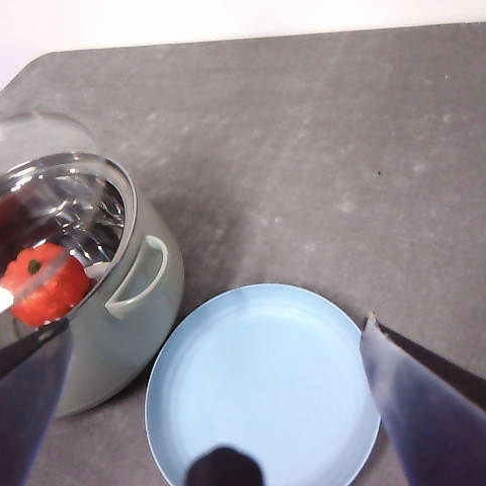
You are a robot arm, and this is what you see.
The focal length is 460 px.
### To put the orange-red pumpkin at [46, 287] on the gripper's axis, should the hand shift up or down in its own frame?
Down.

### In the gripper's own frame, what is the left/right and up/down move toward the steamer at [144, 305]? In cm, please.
Left by 6.1 cm, down by 11.7 cm.

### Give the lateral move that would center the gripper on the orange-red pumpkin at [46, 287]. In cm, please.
Left by 15.7 cm.

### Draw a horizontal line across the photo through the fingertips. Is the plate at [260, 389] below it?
Yes.

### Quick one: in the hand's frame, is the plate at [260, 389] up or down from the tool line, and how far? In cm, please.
Down by 19.3 cm.

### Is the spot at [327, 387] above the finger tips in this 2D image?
No.

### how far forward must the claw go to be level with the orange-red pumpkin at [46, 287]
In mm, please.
262 mm.

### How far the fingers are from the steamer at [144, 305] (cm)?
26.0 cm.

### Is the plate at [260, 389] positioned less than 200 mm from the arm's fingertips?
No.

